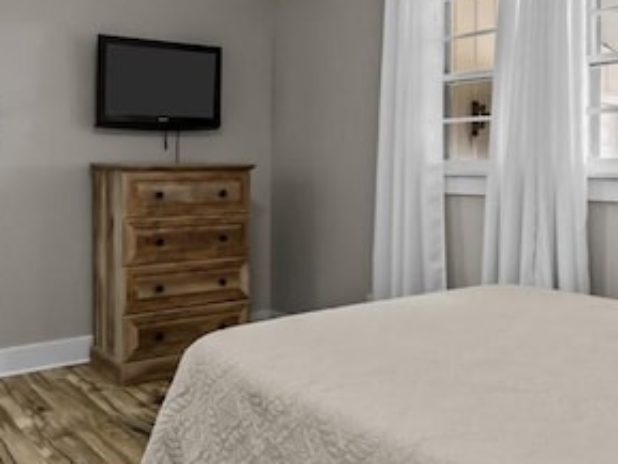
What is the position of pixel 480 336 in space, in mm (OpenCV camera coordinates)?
(453, 275, 1913)

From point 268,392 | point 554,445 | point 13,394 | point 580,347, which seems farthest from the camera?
point 13,394

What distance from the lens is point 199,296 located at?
12.5 ft

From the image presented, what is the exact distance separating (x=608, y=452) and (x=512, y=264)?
1882 mm

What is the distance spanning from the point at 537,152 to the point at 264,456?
1.90 meters

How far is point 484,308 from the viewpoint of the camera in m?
2.27

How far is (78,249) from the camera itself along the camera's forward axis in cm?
394

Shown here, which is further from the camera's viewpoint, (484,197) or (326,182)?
(326,182)

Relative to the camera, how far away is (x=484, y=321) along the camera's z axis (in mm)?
2090

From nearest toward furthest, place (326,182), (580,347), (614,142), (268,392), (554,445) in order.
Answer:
(554,445) < (268,392) < (580,347) < (614,142) < (326,182)

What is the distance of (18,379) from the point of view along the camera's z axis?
3673 millimetres

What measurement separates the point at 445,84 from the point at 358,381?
2295mm

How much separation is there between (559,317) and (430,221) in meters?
1.29

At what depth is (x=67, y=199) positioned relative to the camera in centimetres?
388

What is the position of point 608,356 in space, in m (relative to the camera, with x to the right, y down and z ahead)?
(0.72, 0.29, 1.74)

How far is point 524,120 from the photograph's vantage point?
292cm

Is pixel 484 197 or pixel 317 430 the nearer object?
pixel 317 430

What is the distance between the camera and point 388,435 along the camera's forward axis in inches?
50.0

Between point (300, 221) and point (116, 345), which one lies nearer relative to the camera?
point (116, 345)

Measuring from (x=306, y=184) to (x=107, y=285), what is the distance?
132cm

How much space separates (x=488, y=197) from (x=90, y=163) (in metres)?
2.18

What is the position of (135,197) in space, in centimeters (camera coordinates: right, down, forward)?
(-88, -18, 357)

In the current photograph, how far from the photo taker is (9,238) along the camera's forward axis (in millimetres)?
3718
